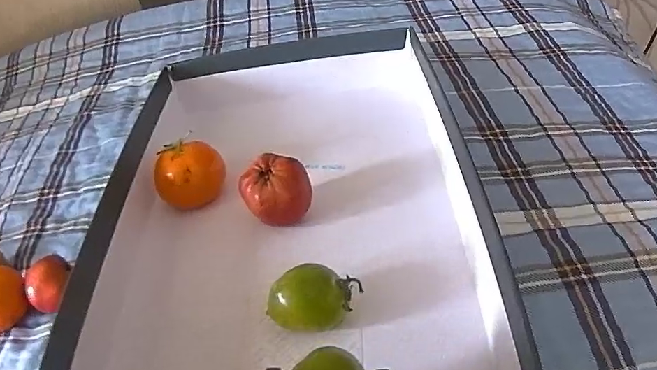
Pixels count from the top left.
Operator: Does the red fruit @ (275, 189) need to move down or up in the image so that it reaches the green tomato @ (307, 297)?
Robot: down
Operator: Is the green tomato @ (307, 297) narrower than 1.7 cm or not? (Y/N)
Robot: N
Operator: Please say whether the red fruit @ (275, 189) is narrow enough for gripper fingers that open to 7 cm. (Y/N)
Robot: Y
